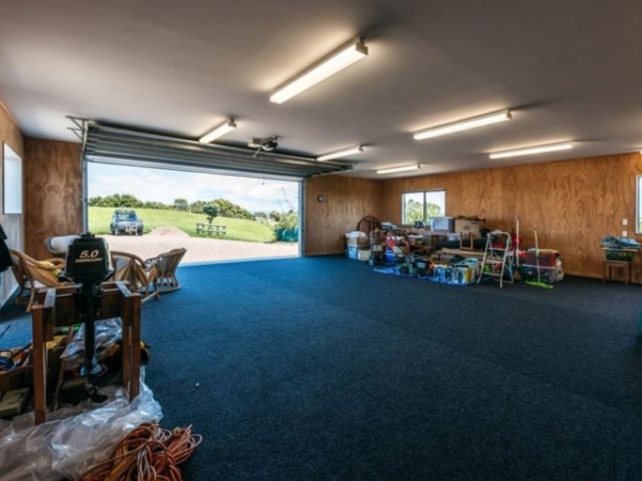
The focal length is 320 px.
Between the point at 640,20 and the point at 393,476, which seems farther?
the point at 640,20

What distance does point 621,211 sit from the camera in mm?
6708

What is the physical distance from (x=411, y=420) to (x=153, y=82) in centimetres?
408

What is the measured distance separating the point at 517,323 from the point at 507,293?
6.00 feet

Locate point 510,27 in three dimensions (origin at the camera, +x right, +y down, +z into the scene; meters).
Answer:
(1.45, -1.63, 2.42)

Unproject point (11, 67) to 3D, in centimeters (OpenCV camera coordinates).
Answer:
(-311, -175, 321)

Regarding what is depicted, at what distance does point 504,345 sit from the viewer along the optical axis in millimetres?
3329

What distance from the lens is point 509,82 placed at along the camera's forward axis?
338 centimetres

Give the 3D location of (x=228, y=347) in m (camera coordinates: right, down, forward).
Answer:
(-0.94, 1.09, 3.26)

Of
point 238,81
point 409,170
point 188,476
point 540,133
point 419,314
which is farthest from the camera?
point 409,170

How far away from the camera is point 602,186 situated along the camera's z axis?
694 centimetres

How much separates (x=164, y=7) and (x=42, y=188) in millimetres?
6058

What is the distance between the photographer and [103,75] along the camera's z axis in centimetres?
336

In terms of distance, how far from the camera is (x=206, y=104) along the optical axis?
4226 millimetres

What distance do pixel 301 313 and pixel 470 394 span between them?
2.43 metres

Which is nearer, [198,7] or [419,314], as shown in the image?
[198,7]

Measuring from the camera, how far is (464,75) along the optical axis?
3.27m

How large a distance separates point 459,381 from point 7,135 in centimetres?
676

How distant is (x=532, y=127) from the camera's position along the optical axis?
498cm

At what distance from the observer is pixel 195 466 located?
1.69 metres

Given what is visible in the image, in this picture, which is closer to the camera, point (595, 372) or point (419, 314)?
point (595, 372)

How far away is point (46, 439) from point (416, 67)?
3885 millimetres

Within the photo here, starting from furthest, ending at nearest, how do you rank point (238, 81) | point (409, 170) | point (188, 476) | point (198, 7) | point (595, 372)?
1. point (409, 170)
2. point (238, 81)
3. point (595, 372)
4. point (198, 7)
5. point (188, 476)
